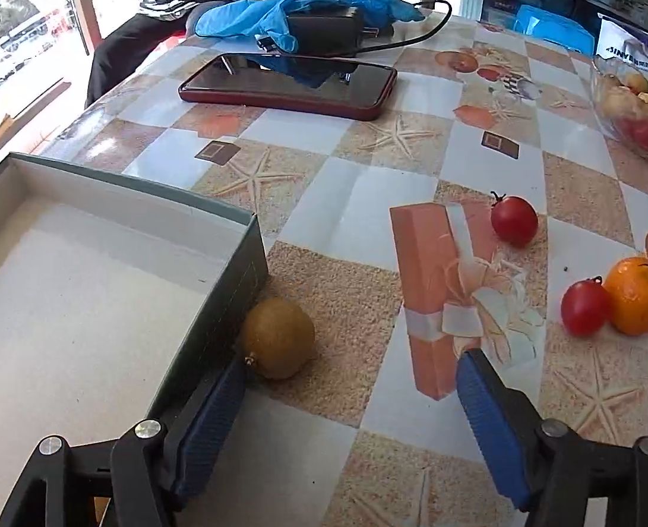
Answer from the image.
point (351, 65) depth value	254 millimetres
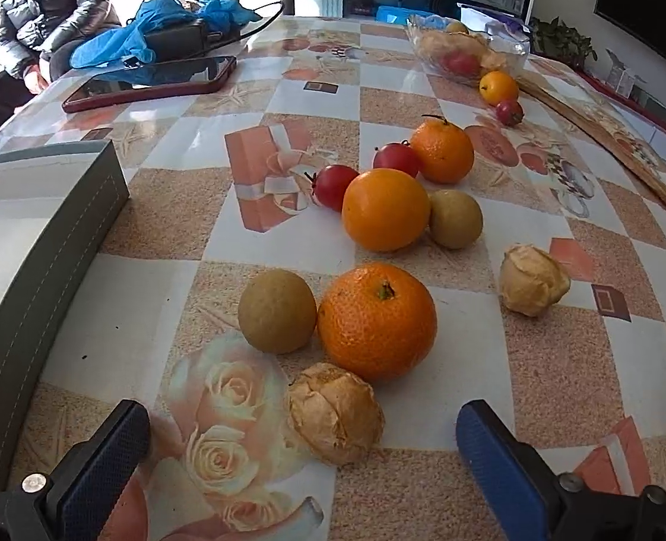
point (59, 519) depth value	45 millimetres
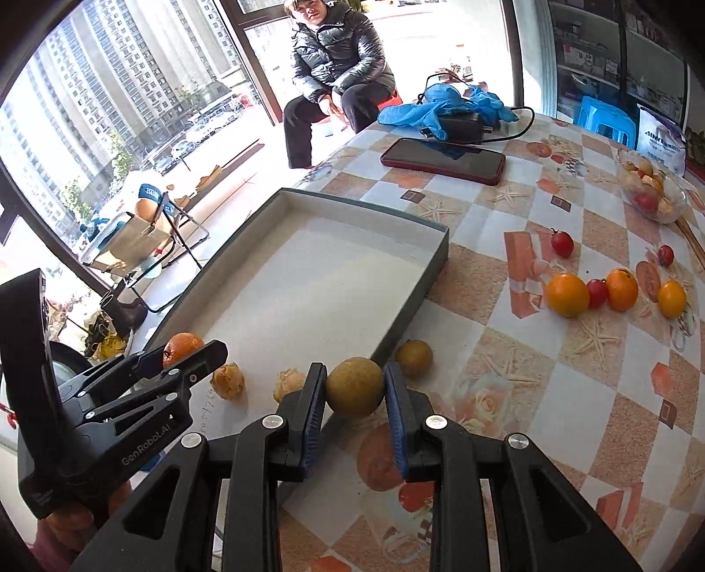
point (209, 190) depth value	1489 millimetres
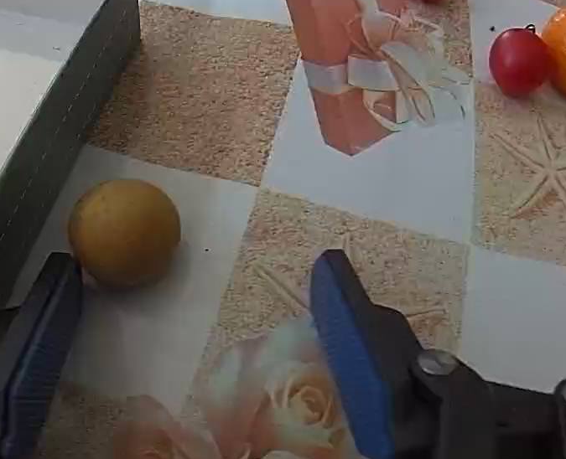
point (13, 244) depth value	111 millimetres
